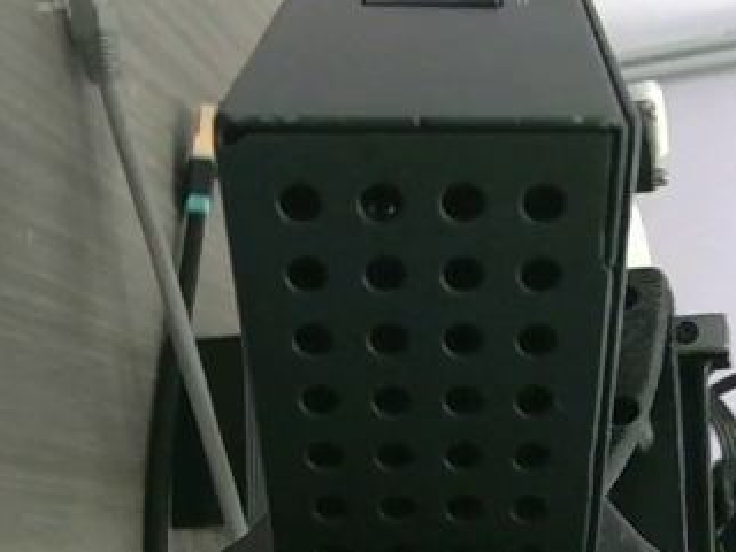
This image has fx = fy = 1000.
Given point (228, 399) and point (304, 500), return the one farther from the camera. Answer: point (228, 399)
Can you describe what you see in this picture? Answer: A dark box-shaped piece of equipment with rows of round holes fills the middle of the view, with cables on a grey-brown surface to its left and black mechanical parts to its right.
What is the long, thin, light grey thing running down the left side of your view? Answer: It is a cable.
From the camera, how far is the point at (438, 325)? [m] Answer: 0.071
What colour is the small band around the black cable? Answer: Teal green.
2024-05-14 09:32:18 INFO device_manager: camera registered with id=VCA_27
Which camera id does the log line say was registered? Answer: The registered camera id is VCA_27.
